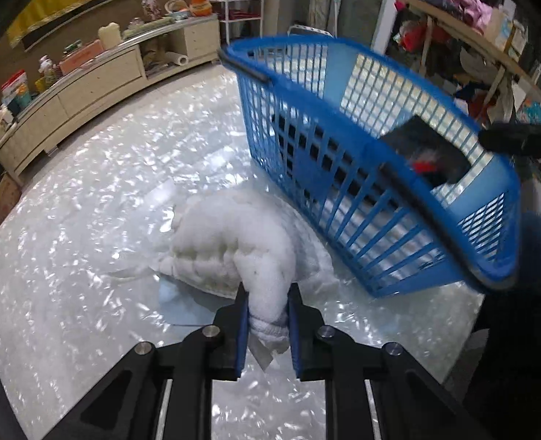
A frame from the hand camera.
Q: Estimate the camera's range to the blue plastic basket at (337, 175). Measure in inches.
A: 5.1 inches
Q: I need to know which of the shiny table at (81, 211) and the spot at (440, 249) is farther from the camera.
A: the shiny table at (81, 211)
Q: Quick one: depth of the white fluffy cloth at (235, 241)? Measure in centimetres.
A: 11.9 centimetres
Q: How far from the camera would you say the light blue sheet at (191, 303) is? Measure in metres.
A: 0.171 metres
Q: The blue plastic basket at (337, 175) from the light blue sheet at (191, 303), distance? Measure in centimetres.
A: 15.1 centimetres
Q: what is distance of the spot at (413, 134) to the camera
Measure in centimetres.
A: 19.1 centimetres
